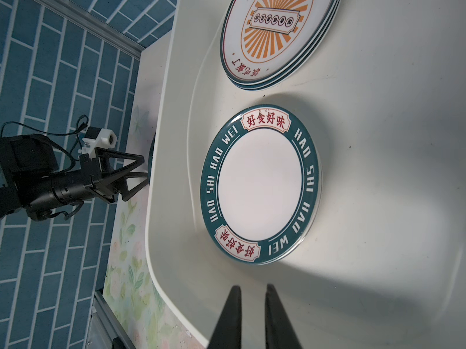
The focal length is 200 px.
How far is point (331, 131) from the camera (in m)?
0.21
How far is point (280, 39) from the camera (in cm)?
24.9
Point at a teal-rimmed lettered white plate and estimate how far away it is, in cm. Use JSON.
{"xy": [261, 171], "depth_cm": 25.0}
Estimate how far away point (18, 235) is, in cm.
48.7
